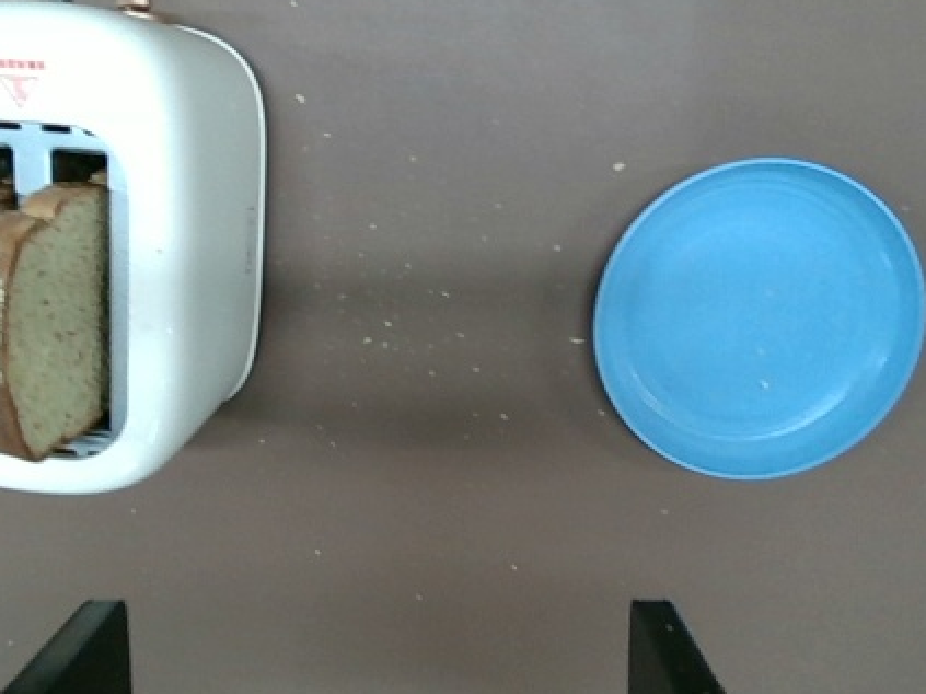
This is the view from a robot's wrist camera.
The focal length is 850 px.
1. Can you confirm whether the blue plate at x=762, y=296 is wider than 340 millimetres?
No
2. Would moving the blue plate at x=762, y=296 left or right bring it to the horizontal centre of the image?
Left
